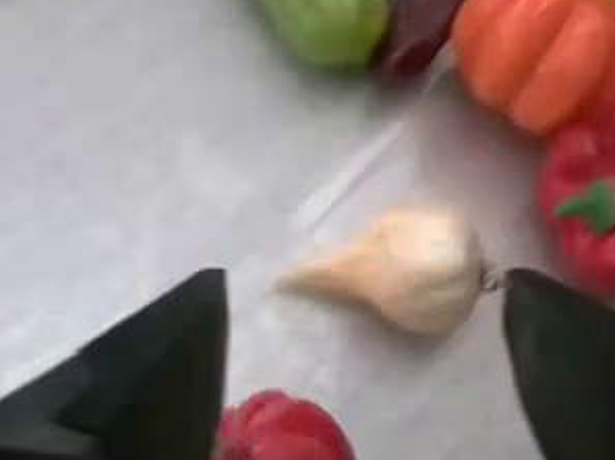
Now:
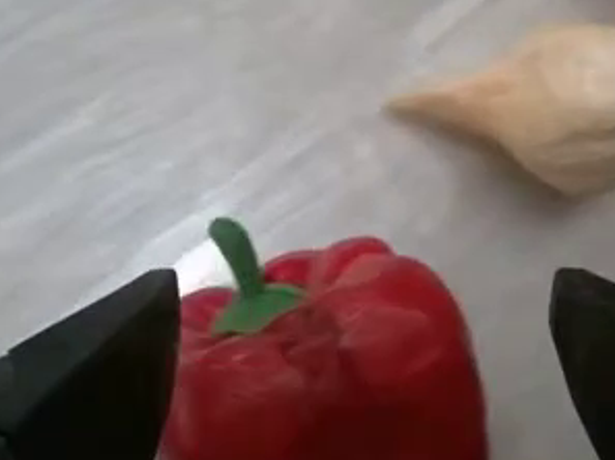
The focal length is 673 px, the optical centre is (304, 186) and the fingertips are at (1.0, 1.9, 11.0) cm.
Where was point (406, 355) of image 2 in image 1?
out of view
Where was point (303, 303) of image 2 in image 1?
[227, 445]
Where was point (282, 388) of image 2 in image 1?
out of view
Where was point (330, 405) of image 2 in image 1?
out of view
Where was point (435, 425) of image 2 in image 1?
out of view
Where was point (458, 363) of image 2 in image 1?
out of view
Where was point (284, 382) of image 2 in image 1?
out of view
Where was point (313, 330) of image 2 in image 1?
out of view
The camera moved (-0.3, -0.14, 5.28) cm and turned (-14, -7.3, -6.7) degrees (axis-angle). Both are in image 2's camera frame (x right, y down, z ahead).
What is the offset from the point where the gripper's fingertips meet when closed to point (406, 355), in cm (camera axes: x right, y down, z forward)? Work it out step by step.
Same point in image 1: out of view, so can't triangulate
Depth ~ 11.7 cm
Right of the camera = (x - centre x) * depth / focal length = (406 - 304) * 11.7 / 673 = 1.8 cm
Down from the camera = (y - centre y) * depth / focal length = (355 - 186) * 11.7 / 673 = 2.9 cm
Offset = (right, down, depth) - fingertips = (1.8, 2.9, 11.7) - (1.0, 1.9, 11.0) = (0.8, 1.0, 0.7) cm
If I closed now, would that point be between the fingertips? maybe
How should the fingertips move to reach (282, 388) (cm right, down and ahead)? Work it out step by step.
Same point in image 1: out of view, so can't triangulate
Depth ~ 11.6 cm
Right of the camera = (x - centre x) * depth / focal length = (282 - 304) * 11.6 / 673 = -0.4 cm
Down from the camera = (y - centre y) * depth / focal length = (388 - 186) * 11.6 / 673 = 3.5 cm
Offset = (right, down, depth) - fingertips = (-0.4, 3.5, 11.6) - (1.0, 1.9, 11.0) = (-1.4, 1.6, 0.6) cm
If I closed now, would that point be between the fingertips? maybe
